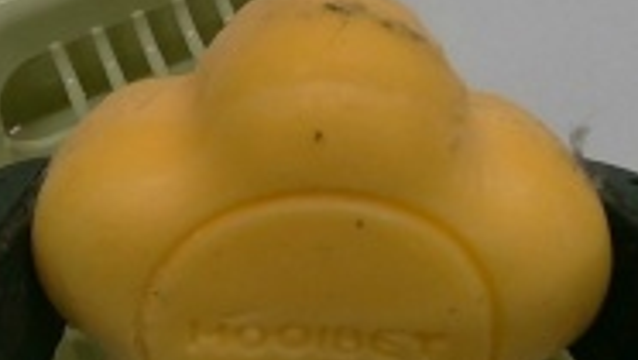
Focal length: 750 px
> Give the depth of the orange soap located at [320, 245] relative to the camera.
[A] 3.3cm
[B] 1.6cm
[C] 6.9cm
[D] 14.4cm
C
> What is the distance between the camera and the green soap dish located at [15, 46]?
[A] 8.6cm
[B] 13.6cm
B
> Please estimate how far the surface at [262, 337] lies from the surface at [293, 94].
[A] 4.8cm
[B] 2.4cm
B
